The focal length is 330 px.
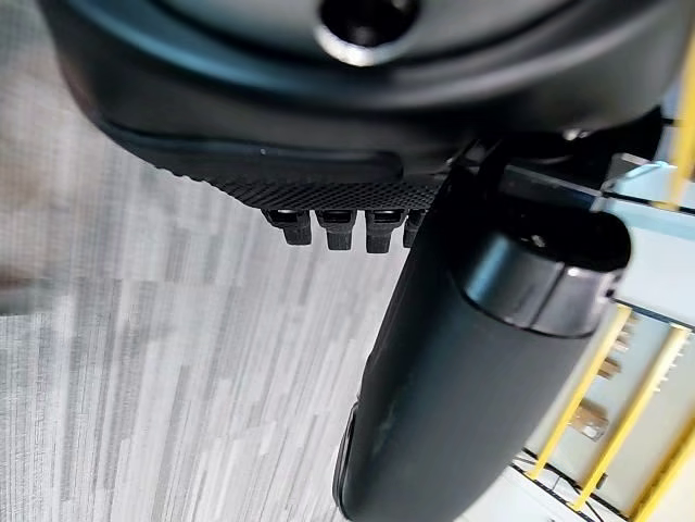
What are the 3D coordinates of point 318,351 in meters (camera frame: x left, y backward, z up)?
(0.164, -1.165, -0.265)

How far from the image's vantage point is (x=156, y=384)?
742 mm

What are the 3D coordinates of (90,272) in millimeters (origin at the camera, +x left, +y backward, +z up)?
(465, -553, 9)

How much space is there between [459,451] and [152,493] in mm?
1149

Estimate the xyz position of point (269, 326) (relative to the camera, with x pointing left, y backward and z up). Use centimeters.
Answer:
(26.9, -92.6, -14.0)

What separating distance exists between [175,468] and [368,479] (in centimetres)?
109.0

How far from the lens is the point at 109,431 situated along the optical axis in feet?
2.317

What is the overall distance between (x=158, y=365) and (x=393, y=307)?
82.5 cm

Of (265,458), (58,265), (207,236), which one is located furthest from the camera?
(265,458)

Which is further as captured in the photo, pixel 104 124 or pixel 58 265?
pixel 58 265

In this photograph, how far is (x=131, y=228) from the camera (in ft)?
1.865

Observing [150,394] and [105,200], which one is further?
[150,394]

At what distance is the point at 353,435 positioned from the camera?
8.0 cm

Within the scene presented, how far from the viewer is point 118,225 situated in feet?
1.815

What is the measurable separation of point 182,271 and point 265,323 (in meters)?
0.295

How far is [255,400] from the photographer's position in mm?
1028

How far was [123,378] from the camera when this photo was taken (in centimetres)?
67.7

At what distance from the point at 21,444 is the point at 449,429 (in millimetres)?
877

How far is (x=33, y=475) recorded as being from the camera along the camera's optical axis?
0.626 metres

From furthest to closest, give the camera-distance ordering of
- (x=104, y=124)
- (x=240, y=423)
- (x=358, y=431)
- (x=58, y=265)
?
1. (x=240, y=423)
2. (x=58, y=265)
3. (x=358, y=431)
4. (x=104, y=124)

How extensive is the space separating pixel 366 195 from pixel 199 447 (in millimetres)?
1095

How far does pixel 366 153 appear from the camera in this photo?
0.056m

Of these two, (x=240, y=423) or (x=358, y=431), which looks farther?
(x=240, y=423)
